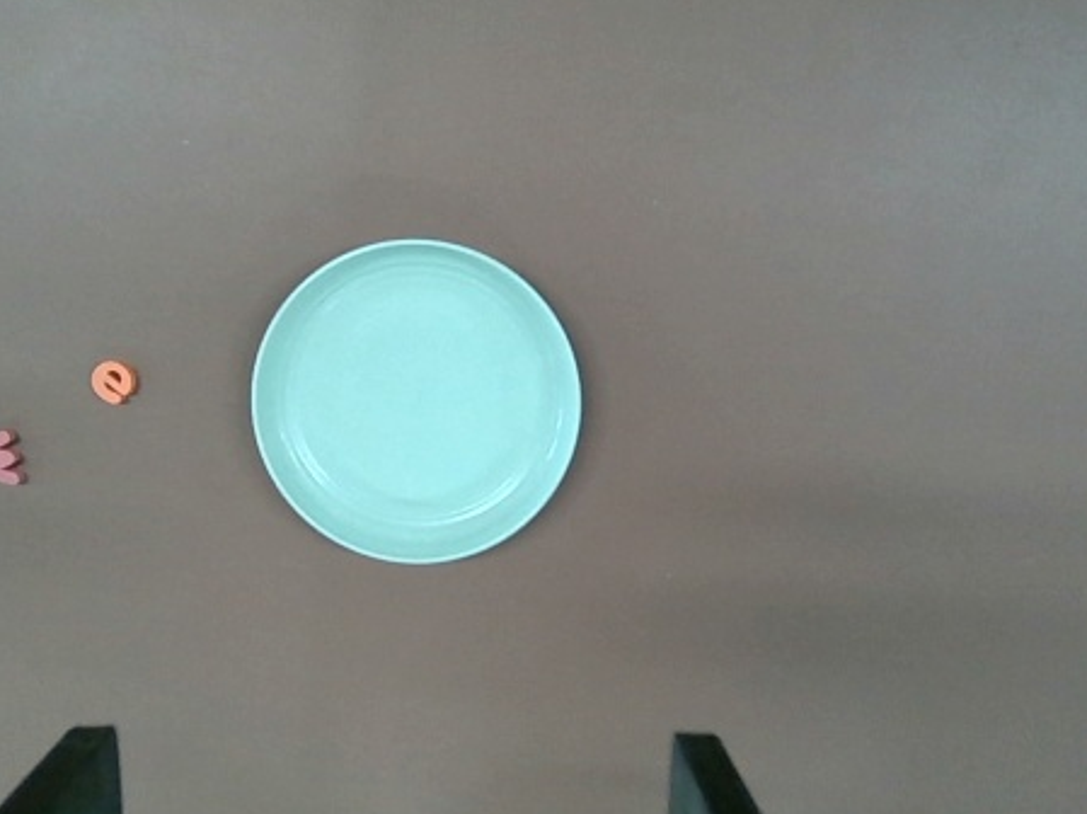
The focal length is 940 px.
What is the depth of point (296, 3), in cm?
54.5
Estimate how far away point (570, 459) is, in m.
0.570
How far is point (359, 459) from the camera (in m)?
0.593
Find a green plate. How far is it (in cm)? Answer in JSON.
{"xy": [417, 403], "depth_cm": 58.5}
